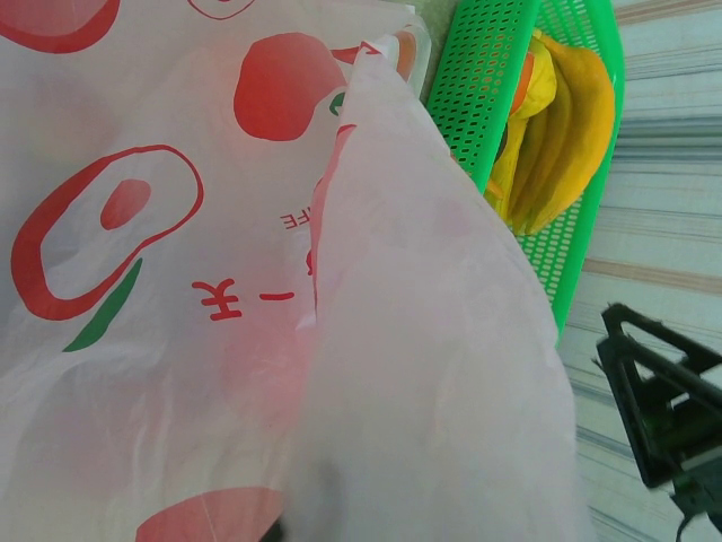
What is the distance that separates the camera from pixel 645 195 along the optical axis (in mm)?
799

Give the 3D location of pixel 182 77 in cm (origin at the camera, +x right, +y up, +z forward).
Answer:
(-9.0, 9.8, 22.4)

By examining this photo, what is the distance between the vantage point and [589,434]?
2.458 ft

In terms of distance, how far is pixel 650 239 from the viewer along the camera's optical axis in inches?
30.49

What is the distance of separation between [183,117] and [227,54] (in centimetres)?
4.8

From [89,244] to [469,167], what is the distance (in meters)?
0.23

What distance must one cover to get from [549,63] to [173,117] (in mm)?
361

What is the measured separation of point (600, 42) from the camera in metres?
0.45

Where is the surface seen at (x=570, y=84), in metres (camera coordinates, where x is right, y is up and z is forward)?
(0.215, 0.184, 0.437)

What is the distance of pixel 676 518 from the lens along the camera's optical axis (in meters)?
0.65

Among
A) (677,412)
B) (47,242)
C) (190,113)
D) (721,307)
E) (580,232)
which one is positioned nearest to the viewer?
(47,242)

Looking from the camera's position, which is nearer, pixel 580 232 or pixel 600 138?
pixel 600 138

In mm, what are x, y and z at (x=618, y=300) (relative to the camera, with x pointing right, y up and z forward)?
(469, -58, 779)

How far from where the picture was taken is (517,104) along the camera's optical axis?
0.39m

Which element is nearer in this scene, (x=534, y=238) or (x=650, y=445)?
(x=650, y=445)

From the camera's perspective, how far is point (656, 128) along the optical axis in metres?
0.79

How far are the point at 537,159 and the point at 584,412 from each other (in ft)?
1.69

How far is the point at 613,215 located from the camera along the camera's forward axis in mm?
824

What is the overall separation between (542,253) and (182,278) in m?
0.41

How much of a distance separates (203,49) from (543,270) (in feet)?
1.33

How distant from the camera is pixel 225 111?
22.9 cm

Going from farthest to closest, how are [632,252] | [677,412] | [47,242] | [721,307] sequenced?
1. [632,252]
2. [721,307]
3. [677,412]
4. [47,242]

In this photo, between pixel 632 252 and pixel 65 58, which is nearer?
pixel 65 58
